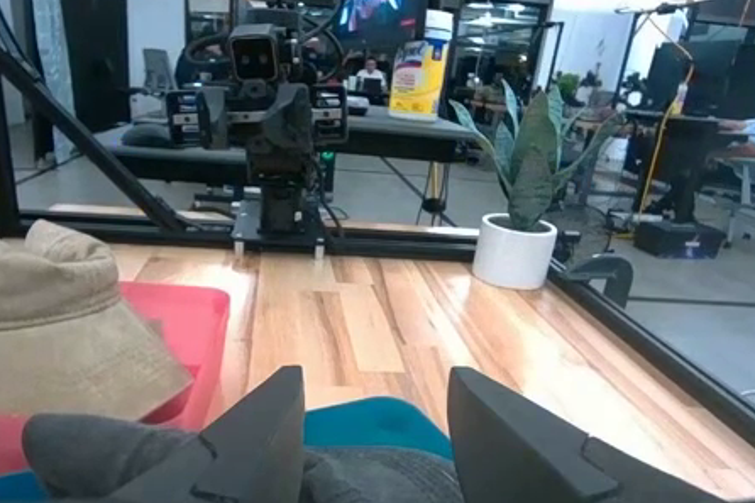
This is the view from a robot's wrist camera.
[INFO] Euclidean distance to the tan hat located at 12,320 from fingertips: 28 cm
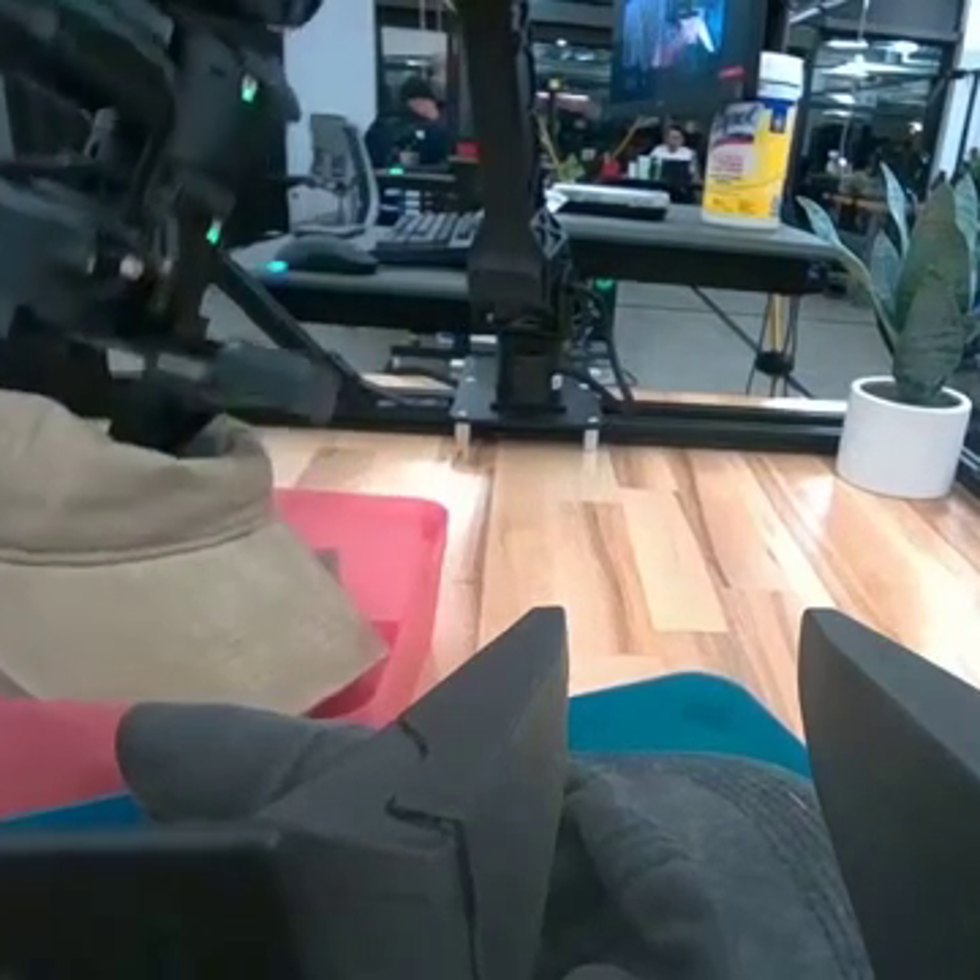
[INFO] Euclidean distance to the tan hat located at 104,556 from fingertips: 28 cm
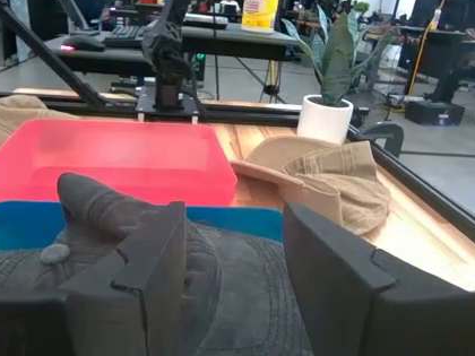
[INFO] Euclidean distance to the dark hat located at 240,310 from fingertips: 13 cm
